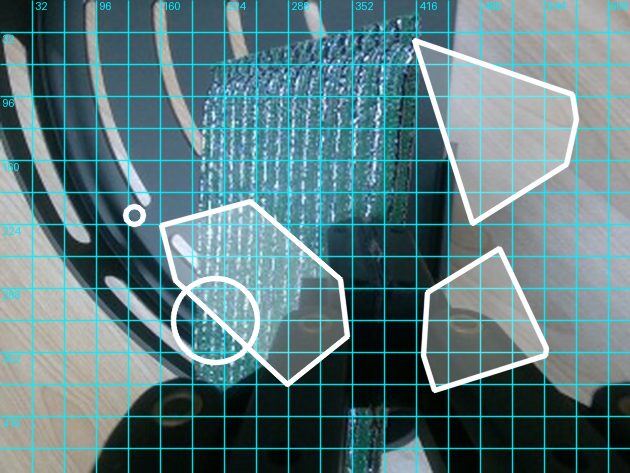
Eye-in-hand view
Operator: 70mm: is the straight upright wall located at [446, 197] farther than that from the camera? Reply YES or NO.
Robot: YES
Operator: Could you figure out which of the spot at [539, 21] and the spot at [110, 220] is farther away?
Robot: spot at [110, 220]
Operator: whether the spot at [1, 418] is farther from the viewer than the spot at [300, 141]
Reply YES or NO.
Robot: YES
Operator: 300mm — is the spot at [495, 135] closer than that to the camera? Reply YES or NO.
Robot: YES
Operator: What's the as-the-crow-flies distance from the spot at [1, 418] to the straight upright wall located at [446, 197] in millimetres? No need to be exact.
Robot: 261
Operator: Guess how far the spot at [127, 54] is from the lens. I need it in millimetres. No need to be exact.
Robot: 228
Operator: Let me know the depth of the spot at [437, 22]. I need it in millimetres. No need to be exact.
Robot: 202
